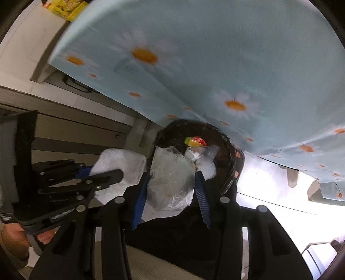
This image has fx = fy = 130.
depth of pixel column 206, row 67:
7.7 centimeters.
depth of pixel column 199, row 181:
10.3 centimeters.
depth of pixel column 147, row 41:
6.5 centimeters.
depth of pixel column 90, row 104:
67.4 centimeters.
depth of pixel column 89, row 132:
73.9 centimeters.
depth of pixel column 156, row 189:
9.7 centimeters.
